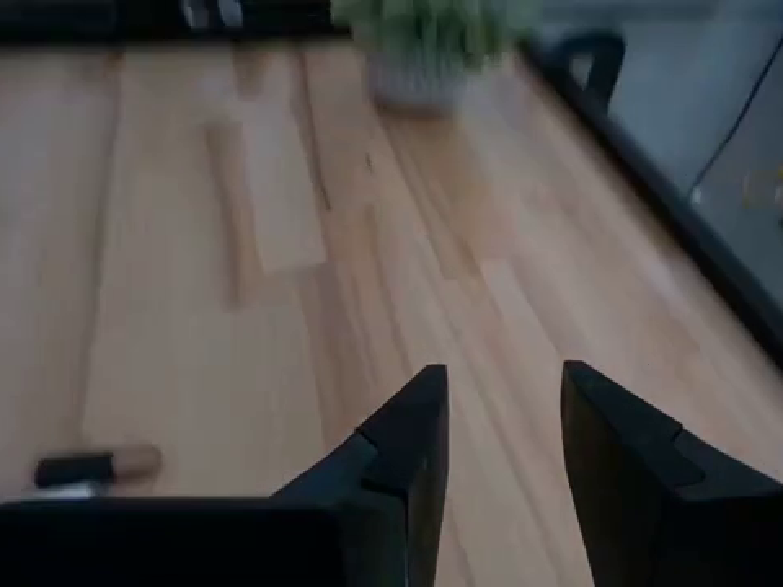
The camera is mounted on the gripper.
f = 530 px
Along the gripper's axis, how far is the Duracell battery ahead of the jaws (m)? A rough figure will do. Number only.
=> 0.10
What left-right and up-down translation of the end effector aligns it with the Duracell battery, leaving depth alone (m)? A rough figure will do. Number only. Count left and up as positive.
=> (0.15, -0.10)
